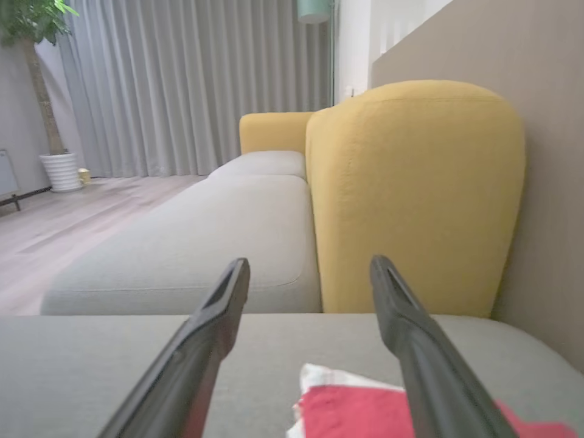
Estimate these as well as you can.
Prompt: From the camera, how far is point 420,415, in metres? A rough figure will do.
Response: about 0.06 m

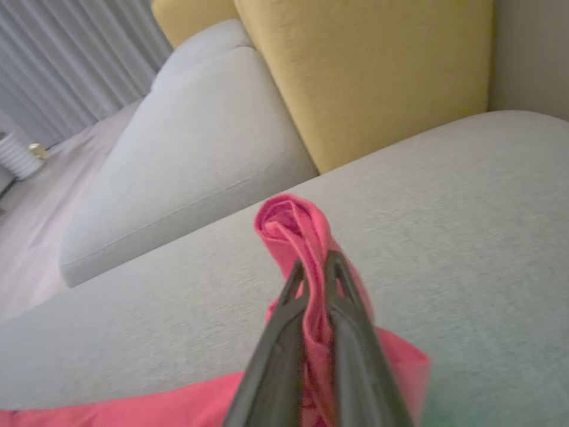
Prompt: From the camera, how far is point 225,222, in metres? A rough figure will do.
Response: about 0.40 m

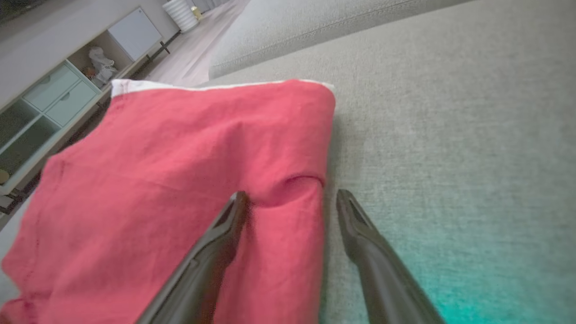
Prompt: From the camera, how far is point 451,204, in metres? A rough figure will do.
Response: about 0.09 m

